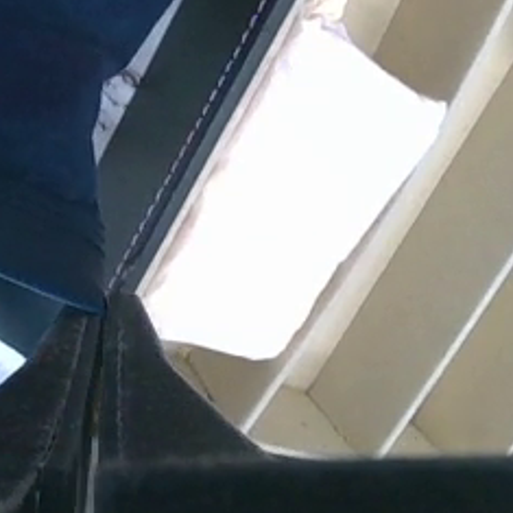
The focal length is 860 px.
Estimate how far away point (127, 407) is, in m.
0.09
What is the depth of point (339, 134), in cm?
23.0
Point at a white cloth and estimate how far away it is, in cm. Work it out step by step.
Pixel: (328, 138)
Edges: (210, 348), (373, 64)
Span in the image = √((373 - 210)² + (348 - 64)²) = 327 px
Real span ≈ 9.1 cm
Distance = focal length × real span / span in the image = 860 × 9.1 / 327 = 23.9 cm
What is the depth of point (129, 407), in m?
0.09
